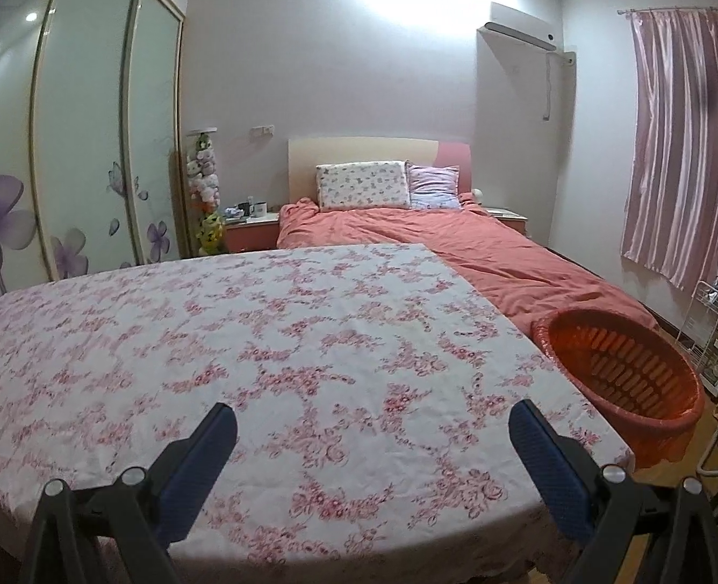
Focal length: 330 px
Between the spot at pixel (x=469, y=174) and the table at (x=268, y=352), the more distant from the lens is the spot at pixel (x=469, y=174).
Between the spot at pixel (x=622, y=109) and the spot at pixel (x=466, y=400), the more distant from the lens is the spot at pixel (x=622, y=109).
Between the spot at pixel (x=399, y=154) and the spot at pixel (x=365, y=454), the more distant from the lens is the spot at pixel (x=399, y=154).
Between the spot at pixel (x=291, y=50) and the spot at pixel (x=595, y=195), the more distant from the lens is the spot at pixel (x=595, y=195).
